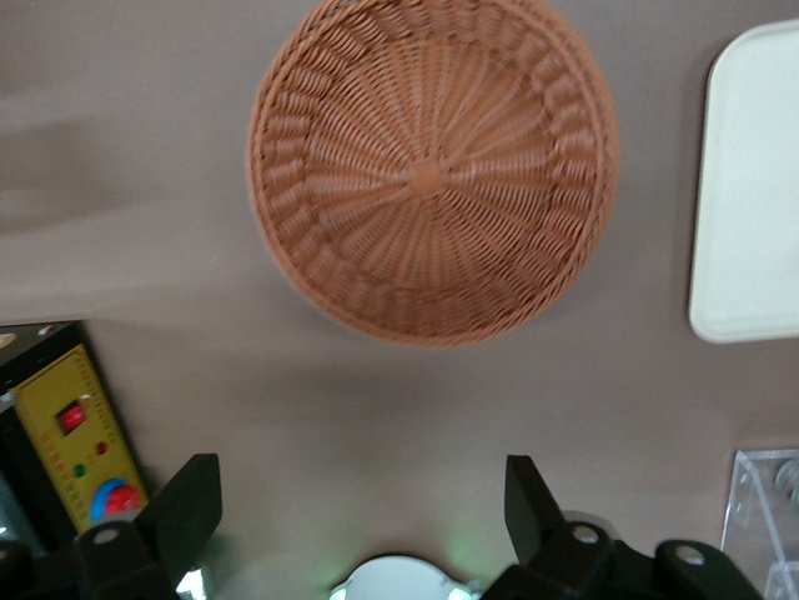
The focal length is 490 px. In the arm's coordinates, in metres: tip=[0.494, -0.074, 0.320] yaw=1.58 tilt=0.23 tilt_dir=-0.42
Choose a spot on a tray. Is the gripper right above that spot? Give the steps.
Tray: pixel (755, 188)
Spot straight below the gripper: (420, 240)
Gap right in the picture ≈ 0.289 m
Gap up in the picture ≈ 0.048 m
Picture right, in the arm's axes = (cos(yaw), sin(yaw)) = (cos(1.58), sin(1.58)) = (-0.009, 1.000)
Picture up, in the arm's axes = (-sin(yaw), cos(yaw)) = (-1.000, -0.009)
Move = gap right × picture right + gap up × picture up = 0.289 × (-0.009, 1.000) + 0.048 × (-1.000, -0.009) = (-0.051, 0.289) m
Target = tip + move = (0.494, -0.074) + (-0.051, 0.289) = (0.443, 0.215) m
Distance to move = √((-0.051)² + 0.289²) = 0.293 m
Lined up (within 0.02 m)? 0.293 ≥ 0.02, so no
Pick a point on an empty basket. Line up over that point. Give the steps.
Empty basket: pixel (431, 169)
Spot straight below the gripper: (420, 240)
Gap right in the picture ≈ 0.010 m
Gap up in the picture ≈ 0.064 m
Picture right, in the arm's axes = (cos(yaw), sin(yaw)) = (cos(1.58), sin(1.58)) = (-0.009, 1.000)
Picture up, in the arm's axes = (-sin(yaw), cos(yaw)) = (-1.000, -0.009)
Move = gap right × picture right + gap up × picture up = 0.010 × (-0.009, 1.000) + 0.064 × (-1.000, -0.009) = (-0.064, 0.009) m
Target = tip + move = (0.494, -0.074) + (-0.064, 0.009) = (0.430, -0.065) m
Distance to move = √((-0.064)² + 0.009²) = 0.065 m
Lined up before the move (within 0.02 m)? 0.065 ≥ 0.02, so no
